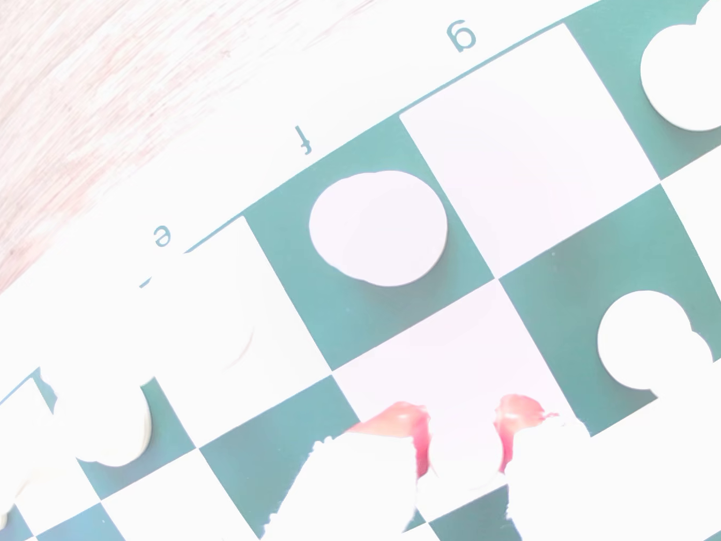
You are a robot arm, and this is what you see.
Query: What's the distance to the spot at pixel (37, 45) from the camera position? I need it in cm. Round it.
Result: about 15 cm
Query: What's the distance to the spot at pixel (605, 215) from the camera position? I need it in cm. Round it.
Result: about 12 cm
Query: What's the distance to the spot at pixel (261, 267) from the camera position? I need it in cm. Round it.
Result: about 14 cm
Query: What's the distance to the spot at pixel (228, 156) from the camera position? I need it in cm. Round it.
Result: about 14 cm
